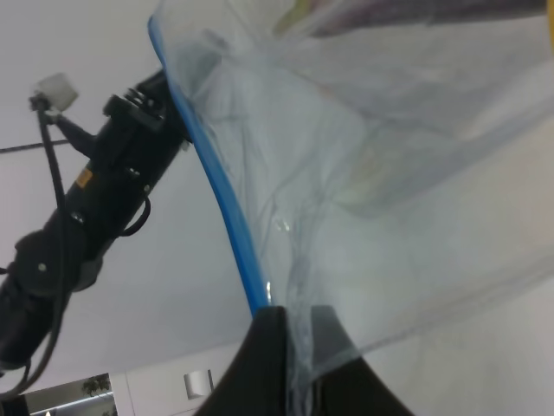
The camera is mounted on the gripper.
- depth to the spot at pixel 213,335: 64.9 cm
